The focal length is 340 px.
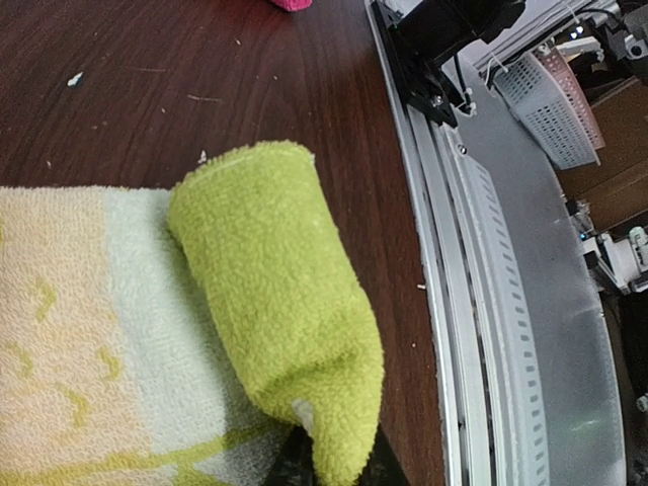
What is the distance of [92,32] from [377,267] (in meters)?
0.174

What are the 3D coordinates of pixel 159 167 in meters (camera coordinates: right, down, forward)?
(-0.061, -0.030, 0.107)

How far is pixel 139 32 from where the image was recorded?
0.395 ft

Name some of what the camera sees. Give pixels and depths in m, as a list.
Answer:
- metal rail [506, 304]: 0.219 m

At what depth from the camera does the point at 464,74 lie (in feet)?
1.428

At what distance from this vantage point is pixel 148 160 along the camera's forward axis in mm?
105

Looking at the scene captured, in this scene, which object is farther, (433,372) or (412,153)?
(412,153)

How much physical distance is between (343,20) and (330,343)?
0.295 m

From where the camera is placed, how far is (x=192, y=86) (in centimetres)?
12.9

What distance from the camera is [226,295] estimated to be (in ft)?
0.247

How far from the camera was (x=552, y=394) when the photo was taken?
0.224m

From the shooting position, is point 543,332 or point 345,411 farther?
point 543,332

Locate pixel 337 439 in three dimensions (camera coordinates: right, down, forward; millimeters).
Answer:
(1, 40, 65)

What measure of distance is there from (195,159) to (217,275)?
0.208 ft

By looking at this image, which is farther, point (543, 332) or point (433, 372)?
point (543, 332)

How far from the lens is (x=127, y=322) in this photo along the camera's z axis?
0.074 m

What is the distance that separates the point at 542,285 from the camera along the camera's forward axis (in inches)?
11.27

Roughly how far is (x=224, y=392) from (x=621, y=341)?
35.73 inches
